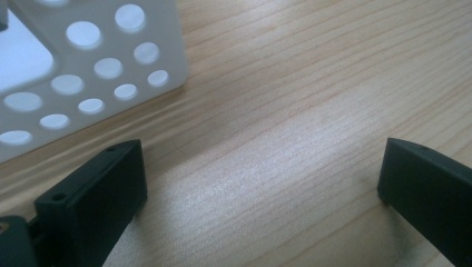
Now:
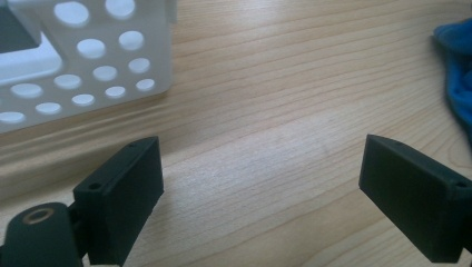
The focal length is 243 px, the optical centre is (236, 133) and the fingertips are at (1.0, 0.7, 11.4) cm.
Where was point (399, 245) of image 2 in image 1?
out of view
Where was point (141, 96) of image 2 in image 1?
[157, 93]
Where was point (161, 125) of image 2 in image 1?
[184, 123]
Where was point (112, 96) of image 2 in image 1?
[124, 97]
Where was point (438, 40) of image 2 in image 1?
out of view
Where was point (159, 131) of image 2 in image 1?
[182, 131]
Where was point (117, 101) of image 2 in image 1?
[130, 103]
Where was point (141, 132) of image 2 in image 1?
[162, 135]
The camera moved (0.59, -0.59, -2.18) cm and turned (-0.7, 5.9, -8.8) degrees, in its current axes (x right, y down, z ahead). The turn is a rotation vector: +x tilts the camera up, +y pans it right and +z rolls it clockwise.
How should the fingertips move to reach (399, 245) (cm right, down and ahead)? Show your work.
Same point in image 1: out of view, so can't triangulate
Estimated depth ~ 12.1 cm
Right of the camera = (x - centre x) * depth / focal length = (399 - 236) * 12.1 / 243 = 8.1 cm
Down from the camera = (y - centre y) * depth / focal length = (245 - 133) * 12.1 / 243 = 5.6 cm
Offset = (right, down, depth) - fingertips = (8.1, 5.6, 12.1) - (1.0, 0.7, 11.4) = (7.1, 4.9, 0.7) cm
Between the fingers? no
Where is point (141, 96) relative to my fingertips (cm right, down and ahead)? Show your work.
Same point in image 1: (157, 93)
Lens distortion: small
With the camera's turn undone = (157, 93) rotated by (0.7, -5.9, 8.8) degrees = (136, 74)
Parallax in y = 74 - 96 = -22 px
Pixels from centre = 74 - 133 = -59 px
Depth = (focal length * move down - pixels from centre * move ahead) / parallax = (243 * (-0.59) - (-59) * (-2.18)) / (-22) = (-143.37 - 128.62) / (-22) = -271.99 / (-22) = 12.4 cm
Right of the camera = (x - centre x) * depth / focal length = (141 - 236) * 12.4 / 243 = -4.8 cm
Down from the camera = (y - centre y) * depth / focal length = (96 - 133) * 12.4 / 243 = -1.9 cm
Offset = (right, down, depth) - fingertips = (-4.8, -1.9, 12.4) - (1.0, 0.7, 11.4) = (-5.8, -2.6, 1.0) cm
Between the fingers? no
